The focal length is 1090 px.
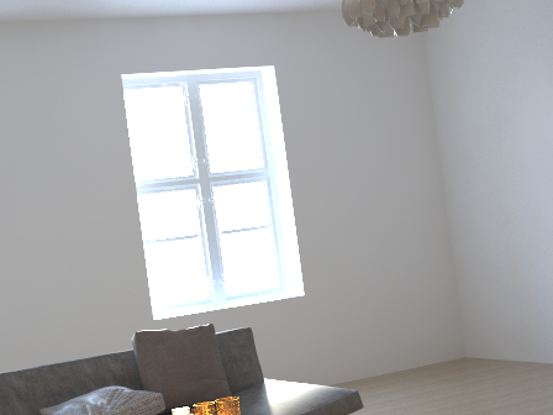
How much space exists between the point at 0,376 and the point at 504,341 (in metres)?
4.56

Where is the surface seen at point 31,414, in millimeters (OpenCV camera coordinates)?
(-1073, 905, 4741)

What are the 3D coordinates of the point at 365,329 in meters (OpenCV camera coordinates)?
(0.68, 0.92, 8.30)

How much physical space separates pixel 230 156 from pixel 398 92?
1459 mm

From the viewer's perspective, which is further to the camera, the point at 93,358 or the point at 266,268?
the point at 266,268

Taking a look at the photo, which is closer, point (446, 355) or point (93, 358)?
point (93, 358)

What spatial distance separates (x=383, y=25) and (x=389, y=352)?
5.48 m

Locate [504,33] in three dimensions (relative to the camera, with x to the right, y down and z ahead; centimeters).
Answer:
(163, -124, 792)

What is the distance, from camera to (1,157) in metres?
7.12

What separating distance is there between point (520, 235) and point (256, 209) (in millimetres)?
1940

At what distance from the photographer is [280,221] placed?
827cm

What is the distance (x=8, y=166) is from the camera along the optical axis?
713 centimetres

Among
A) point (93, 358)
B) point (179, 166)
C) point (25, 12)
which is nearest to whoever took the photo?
point (93, 358)

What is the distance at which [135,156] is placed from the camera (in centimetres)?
782

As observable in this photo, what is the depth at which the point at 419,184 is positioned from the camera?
8630 mm

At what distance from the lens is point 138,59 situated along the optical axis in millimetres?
7617

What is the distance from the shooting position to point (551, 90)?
24.8 feet

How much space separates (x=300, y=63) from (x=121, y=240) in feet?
6.40

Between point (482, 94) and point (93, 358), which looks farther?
point (482, 94)

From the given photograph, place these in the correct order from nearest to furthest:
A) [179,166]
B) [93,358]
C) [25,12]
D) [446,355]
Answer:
[93,358]
[25,12]
[179,166]
[446,355]

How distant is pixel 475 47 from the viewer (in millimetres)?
8207

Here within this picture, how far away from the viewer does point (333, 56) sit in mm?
8355

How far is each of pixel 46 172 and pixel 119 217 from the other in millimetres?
589
